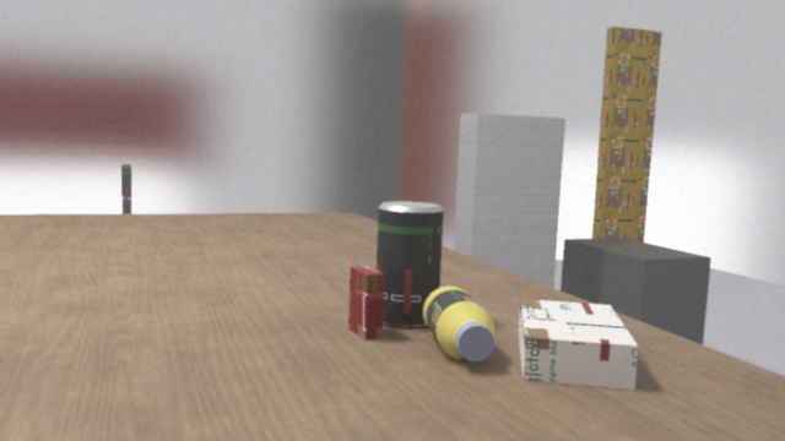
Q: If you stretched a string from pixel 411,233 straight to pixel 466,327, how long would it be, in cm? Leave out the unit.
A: 13.8
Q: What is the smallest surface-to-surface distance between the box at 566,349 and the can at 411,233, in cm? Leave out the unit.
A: 8.2
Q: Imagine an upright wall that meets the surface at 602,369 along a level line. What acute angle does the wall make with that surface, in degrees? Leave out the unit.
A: 0
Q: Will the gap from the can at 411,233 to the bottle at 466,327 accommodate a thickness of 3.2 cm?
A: no
